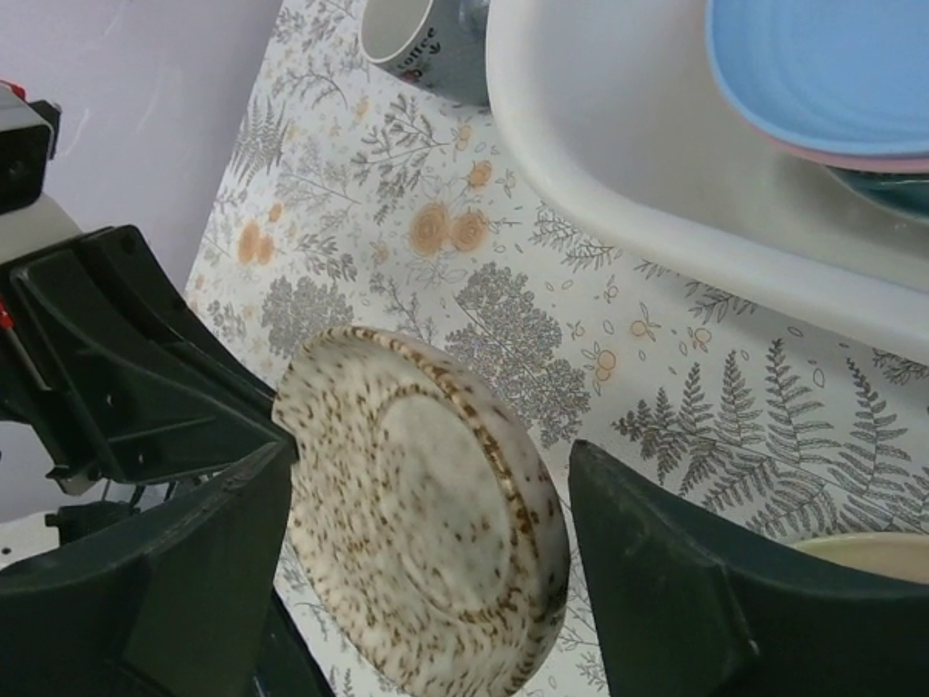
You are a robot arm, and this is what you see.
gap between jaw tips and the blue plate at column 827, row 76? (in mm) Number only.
187
